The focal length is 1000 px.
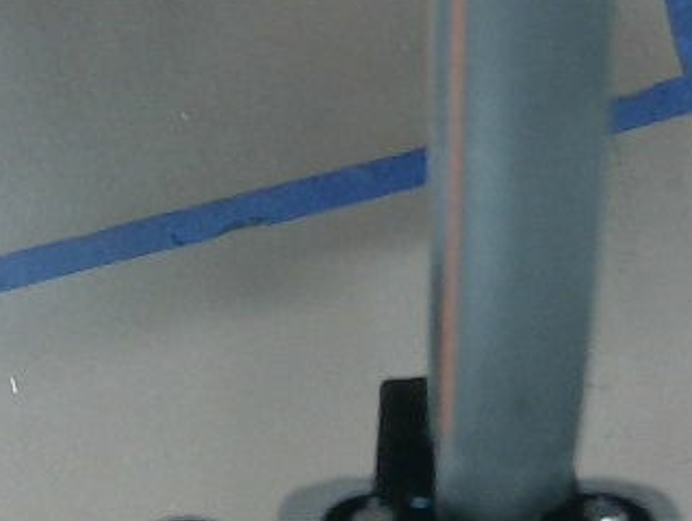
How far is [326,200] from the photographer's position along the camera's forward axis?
27.8 cm

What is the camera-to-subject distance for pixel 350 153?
275 millimetres

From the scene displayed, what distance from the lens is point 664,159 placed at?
0.267 metres

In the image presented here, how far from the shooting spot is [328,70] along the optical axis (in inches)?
10.63

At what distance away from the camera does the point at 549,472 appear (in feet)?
0.379

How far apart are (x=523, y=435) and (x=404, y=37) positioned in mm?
172

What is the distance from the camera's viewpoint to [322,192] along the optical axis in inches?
10.94

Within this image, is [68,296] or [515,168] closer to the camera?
[515,168]

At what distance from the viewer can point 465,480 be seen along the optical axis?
11.8 cm

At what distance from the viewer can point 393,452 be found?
13.2cm

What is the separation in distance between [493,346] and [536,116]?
0.026 metres

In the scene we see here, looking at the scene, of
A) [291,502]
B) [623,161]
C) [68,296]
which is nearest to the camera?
[291,502]

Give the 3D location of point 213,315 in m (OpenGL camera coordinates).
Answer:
(-0.037, -0.016, -0.288)

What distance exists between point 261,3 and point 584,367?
0.184m

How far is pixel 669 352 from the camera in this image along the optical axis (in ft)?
0.913

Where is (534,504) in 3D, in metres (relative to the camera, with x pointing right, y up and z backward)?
(0.022, -0.028, -0.117)

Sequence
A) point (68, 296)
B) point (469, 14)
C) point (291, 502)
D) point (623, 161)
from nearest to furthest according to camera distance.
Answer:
point (469, 14)
point (291, 502)
point (623, 161)
point (68, 296)

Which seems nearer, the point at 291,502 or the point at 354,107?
the point at 291,502

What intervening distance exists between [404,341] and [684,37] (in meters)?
0.112

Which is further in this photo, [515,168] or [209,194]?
[209,194]

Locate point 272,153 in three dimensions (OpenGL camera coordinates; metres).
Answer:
(-0.020, 0.030, -0.277)

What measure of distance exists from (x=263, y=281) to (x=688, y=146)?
12.2 cm

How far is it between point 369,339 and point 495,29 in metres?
0.195
